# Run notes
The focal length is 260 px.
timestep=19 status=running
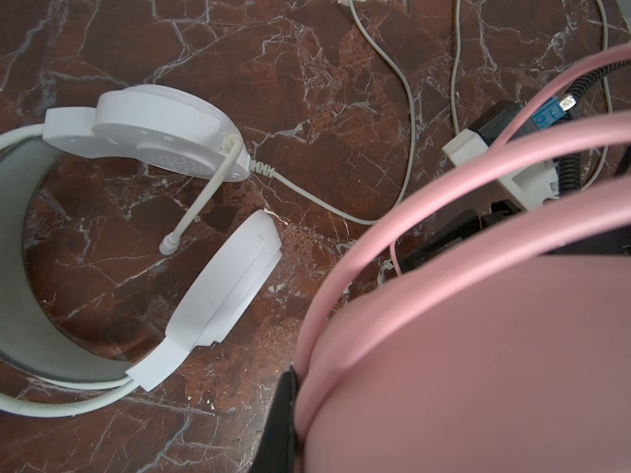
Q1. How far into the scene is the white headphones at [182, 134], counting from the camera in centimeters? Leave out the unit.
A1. 14

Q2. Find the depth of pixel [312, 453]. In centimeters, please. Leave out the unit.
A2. 6

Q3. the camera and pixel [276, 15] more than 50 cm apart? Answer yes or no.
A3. No.

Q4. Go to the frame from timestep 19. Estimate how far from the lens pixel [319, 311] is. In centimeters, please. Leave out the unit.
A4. 8

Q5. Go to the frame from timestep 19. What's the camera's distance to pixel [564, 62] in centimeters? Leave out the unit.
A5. 38

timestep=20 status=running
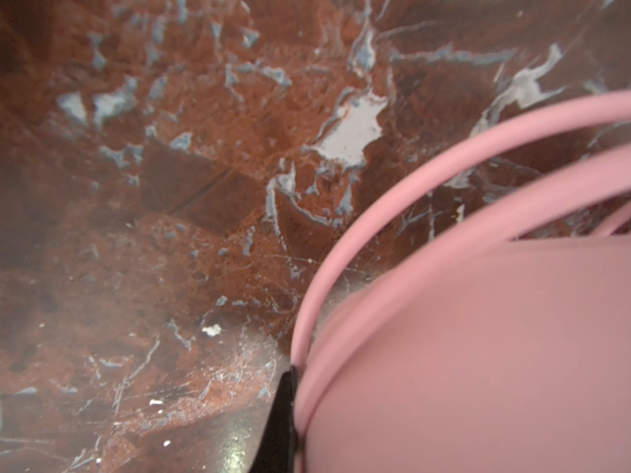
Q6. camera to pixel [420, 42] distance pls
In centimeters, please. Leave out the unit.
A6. 7

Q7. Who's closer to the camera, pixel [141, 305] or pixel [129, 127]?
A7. pixel [129, 127]

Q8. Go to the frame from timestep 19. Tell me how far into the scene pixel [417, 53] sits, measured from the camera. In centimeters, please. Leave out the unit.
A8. 32

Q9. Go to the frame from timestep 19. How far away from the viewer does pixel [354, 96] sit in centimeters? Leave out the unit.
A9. 29

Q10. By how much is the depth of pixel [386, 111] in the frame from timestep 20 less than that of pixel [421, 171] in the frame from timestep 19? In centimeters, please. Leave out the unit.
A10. 22

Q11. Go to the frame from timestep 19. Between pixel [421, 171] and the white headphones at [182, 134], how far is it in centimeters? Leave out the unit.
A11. 25

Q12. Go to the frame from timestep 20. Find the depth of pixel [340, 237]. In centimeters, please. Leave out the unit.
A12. 9

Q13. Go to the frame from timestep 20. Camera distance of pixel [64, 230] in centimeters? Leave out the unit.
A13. 7

